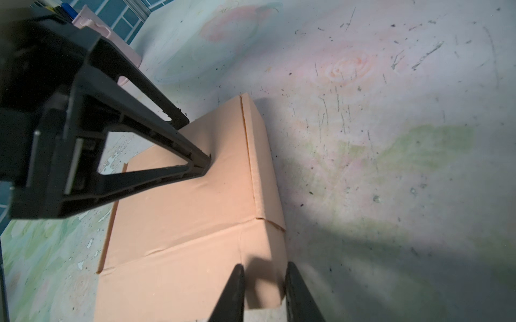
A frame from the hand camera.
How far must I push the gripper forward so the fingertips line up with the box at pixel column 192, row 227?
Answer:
In the gripper's forward direction, the gap from the tips to the box measures 31 millimetres.
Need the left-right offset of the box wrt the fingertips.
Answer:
Lining my fingers up with the box takes a sideways move of 48 millimetres to the left.
